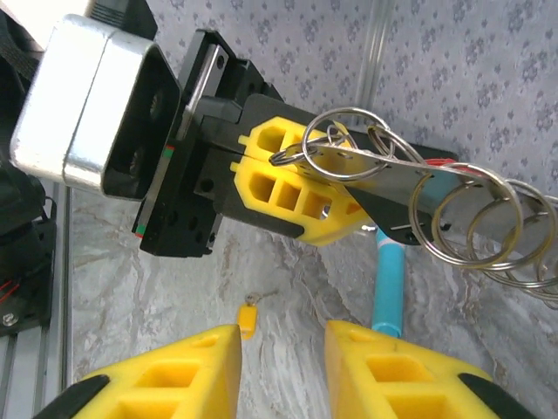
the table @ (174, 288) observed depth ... 43.0cm.
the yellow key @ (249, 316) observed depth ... 39.7cm.
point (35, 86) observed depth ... 8.1cm.
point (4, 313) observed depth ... 37.4cm.
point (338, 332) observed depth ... 8.2cm.
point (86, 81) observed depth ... 8.1cm.
